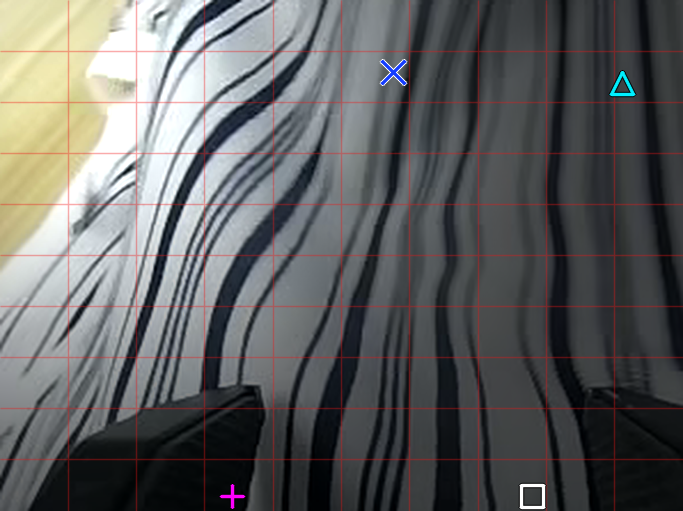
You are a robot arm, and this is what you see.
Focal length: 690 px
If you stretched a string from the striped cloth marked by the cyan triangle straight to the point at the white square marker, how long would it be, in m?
0.094 metres
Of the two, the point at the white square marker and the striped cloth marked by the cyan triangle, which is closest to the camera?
The point at the white square marker
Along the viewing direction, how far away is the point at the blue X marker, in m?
0.165 metres
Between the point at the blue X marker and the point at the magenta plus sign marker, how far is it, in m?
0.109 metres
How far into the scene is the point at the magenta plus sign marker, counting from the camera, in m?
0.085 metres
